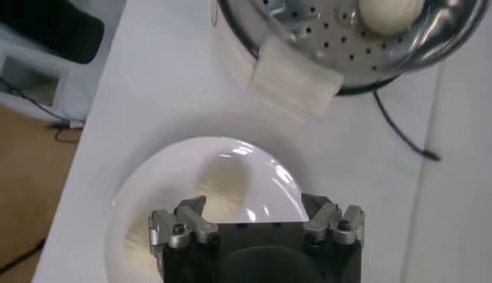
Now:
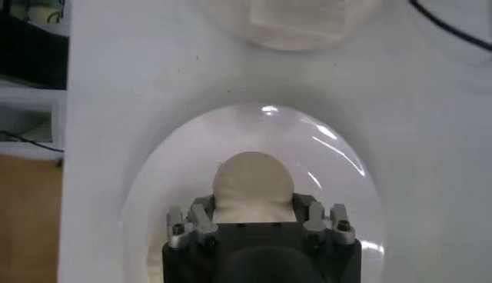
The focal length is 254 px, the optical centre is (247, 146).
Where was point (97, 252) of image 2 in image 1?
[84, 220]
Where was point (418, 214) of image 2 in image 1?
hidden
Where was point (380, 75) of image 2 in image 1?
[336, 145]
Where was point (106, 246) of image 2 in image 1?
[92, 217]
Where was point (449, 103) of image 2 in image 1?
[381, 179]
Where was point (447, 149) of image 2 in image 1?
[370, 213]
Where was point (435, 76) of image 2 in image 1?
[376, 157]
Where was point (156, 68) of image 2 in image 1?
[171, 92]
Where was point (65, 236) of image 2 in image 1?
[63, 201]
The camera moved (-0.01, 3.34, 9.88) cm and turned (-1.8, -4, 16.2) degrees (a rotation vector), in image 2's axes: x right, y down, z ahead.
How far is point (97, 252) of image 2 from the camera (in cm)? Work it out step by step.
In image 1: (84, 220)
Lens distortion: small
With the camera's turn undone = (84, 220) rotated by (1.8, 4, -16.2) degrees = (134, 247)
Parallax in x = 134 − 97 = 37 px
Pixels from centre = 134 − 247 = -113 px
Depth = (focal length × move right − pixels from centre × move ahead) ÷ parallax = (254 × (-0.01) − (-113) × 9.88) ÷ 37 = (-2.54 − (-1116.44)) ÷ 37 = 1113.9 ÷ 37 = 30.1 cm
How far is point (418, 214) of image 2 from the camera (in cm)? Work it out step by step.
In image 1: hidden, so can't triangulate
Depth ≈ 35.0 cm
